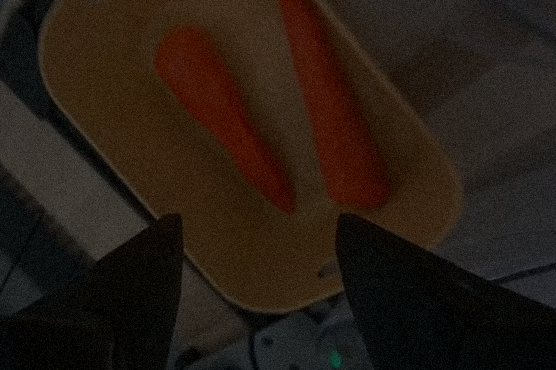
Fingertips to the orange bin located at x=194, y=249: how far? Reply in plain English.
14.6 centimetres away.

